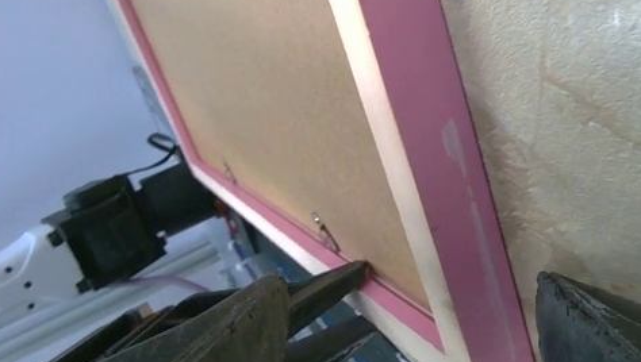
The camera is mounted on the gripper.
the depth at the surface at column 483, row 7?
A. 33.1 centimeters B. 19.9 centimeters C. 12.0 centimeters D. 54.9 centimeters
C

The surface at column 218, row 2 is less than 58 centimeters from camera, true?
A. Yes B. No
A

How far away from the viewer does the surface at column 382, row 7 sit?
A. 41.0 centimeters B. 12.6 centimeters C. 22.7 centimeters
B

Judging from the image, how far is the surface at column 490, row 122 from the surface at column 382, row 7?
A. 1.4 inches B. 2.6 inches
A

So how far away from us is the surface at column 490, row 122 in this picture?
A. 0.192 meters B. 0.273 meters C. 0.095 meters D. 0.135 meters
D

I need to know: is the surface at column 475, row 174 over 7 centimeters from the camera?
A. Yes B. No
A

